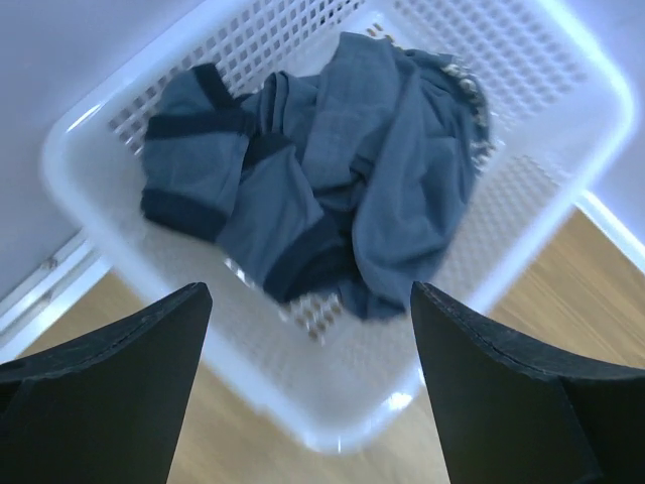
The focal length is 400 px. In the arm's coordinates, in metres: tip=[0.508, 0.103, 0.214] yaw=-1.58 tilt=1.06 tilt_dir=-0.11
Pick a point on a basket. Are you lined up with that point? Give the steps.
Basket: at (524, 71)
Spot straight below the gripper: (285, 300)
Error right in the image ≈ 0.190 m
Error up in the image ≈ 0.185 m
Image right, in the arm's axes = (cos(yaw), sin(yaw)) = (cos(-1.58), sin(-1.58)) = (-0.009, -1.000)
Image up, in the arm's axes = (-sin(yaw), cos(yaw)) = (1.000, -0.009)
Move = error right · image right + error up · image up = 0.190 · (-0.009, -1.000) + 0.185 · (1.000, -0.009) = (0.183, -0.192) m
Target = tip + move = (0.508, 0.103) + (0.183, -0.192) = (0.691, -0.089) m
Distance to move = √(0.183² + (-0.192)²) = 0.265 m
Lined up (within 0.02 m)? 0.265 ≥ 0.02, so no
